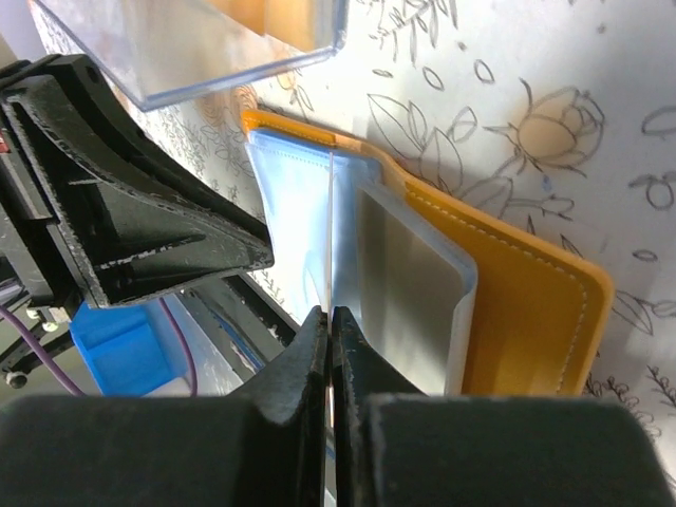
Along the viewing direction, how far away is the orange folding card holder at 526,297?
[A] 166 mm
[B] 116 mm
B

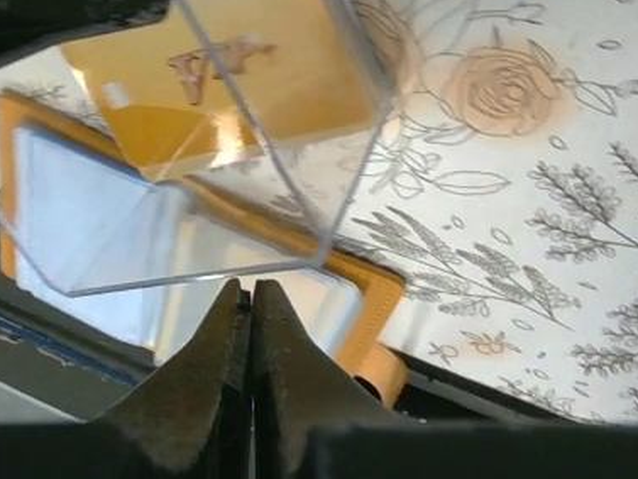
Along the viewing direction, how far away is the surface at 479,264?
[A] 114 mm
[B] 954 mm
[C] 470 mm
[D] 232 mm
D

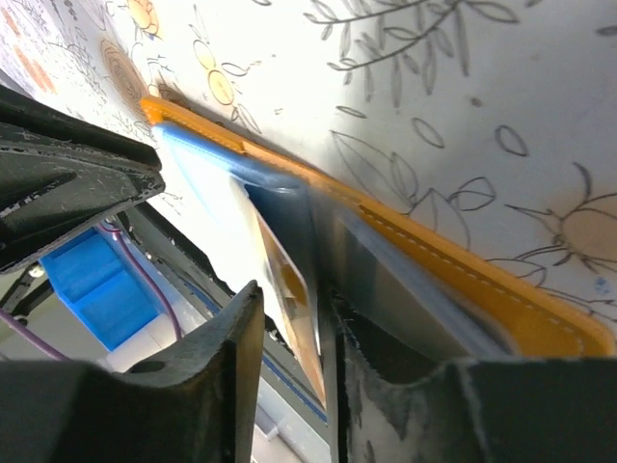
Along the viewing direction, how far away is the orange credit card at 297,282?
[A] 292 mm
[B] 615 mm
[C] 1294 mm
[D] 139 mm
D

